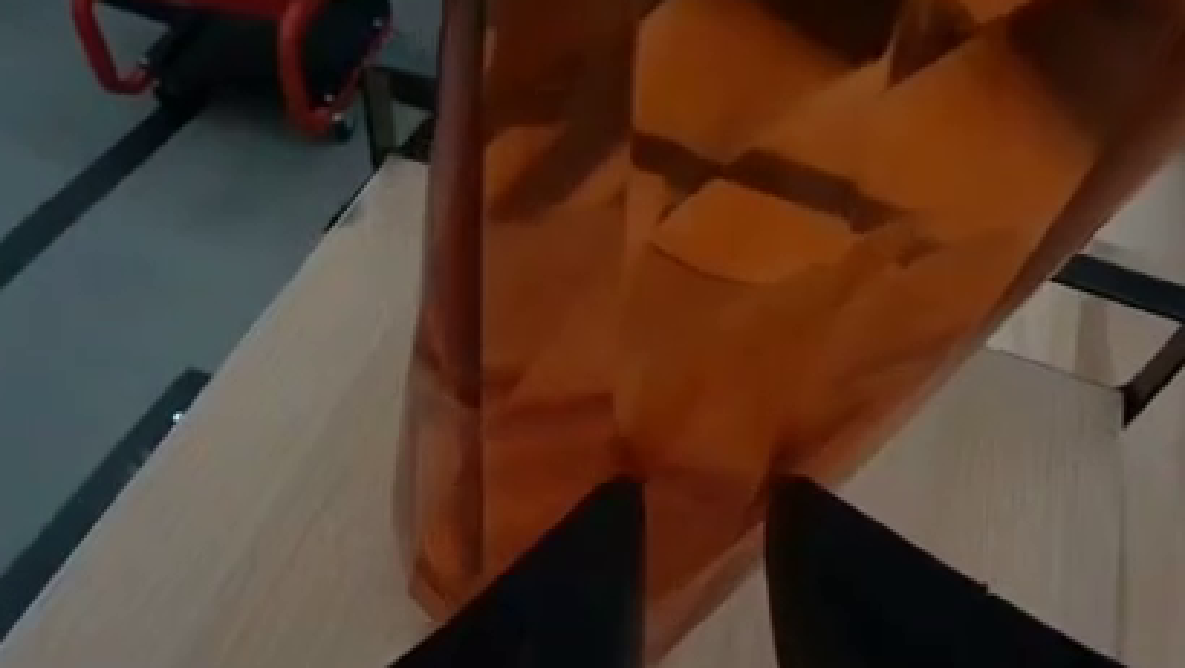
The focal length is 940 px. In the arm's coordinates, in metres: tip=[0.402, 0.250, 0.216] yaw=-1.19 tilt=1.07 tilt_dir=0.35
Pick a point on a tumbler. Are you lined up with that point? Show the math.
Tumbler: pixel (865, 154)
Going straight down, the gripper lands at: (717, 550)
Offset right in the image ≈ 0.009 m
Offset up in the image ≈ 0.014 m
Image right, in the arm's axes = (cos(yaw), sin(yaw)) = (cos(-1.19), sin(-1.19)) = (0.372, -0.928)
Image up, in the arm's axes = (-sin(yaw), cos(yaw)) = (0.928, 0.372)
Move = offset right · image right + offset up · image up = 0.009 · (0.372, -0.928) + 0.014 · (0.928, 0.372) = (0.016, -0.003) m
Target = tip + move = (0.402, 0.250) + (0.016, -0.003) = (0.418, 0.247) m
Distance to move = √(0.016² + (-0.003)²) = 0.016 m
Lined up (within 0.02 m)? 0.016 < 0.02, so yes
